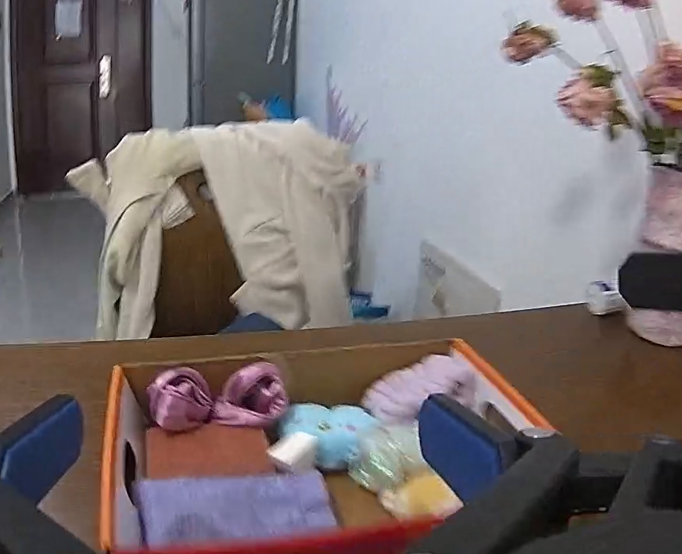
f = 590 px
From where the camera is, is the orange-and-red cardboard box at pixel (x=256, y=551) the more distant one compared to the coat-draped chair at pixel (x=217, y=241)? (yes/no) no
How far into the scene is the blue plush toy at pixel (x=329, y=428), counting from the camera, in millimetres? approx. 473 millimetres
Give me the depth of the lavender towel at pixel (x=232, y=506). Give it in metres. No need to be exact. approx. 0.38 metres
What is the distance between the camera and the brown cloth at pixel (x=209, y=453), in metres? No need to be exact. approx. 0.44 metres
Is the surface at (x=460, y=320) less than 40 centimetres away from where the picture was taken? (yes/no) no
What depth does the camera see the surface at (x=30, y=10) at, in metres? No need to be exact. approx. 3.79 metres
